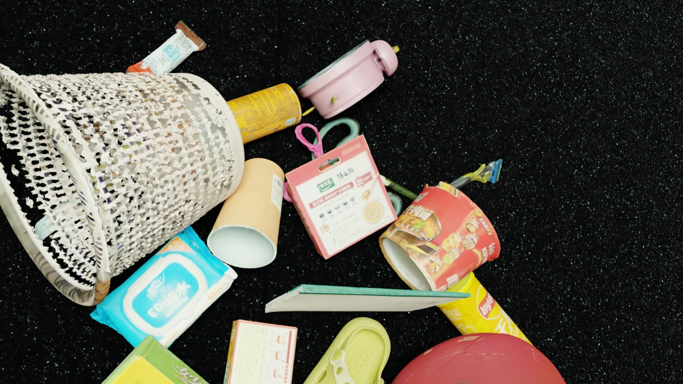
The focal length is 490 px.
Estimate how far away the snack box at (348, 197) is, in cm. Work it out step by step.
Opposite edges: (320, 155), (364, 238)
Physical span across the view ≈ 12.2 cm
Span in pixels = √((364 - 320)² + (238 - 155)²) = 94 px
Distance from the camera = focal length · physical span / span in pixels = 490 · 12.2 / 94 = 63.6 cm
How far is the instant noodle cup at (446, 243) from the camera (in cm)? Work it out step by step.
Opposite edges: (397, 273), (480, 208)
Physical span across the view ≈ 14.4 cm
Span in pixels = √((480 - 397)² + (273 - 208)²) = 105 px
Distance from the camera = focal length · physical span / span in pixels = 490 · 14.4 / 105 = 67.2 cm
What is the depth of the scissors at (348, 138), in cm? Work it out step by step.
Opposite edges: (284, 197), (402, 198)
Physical span across the view ≈ 16.6 cm
Span in pixels = √((402 - 284)² + (198 - 197)²) = 118 px
Distance from the camera = focal length · physical span / span in pixels = 490 · 16.6 / 118 = 68.9 cm
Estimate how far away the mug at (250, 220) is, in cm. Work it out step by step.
Opposite edges: (278, 165), (230, 265)
Physical span across the view ≈ 13.4 cm
Span in pixels = √((278 - 230)² + (265 - 165)²) = 111 px
Distance from the camera = focal length · physical span / span in pixels = 490 · 13.4 / 111 = 59.2 cm
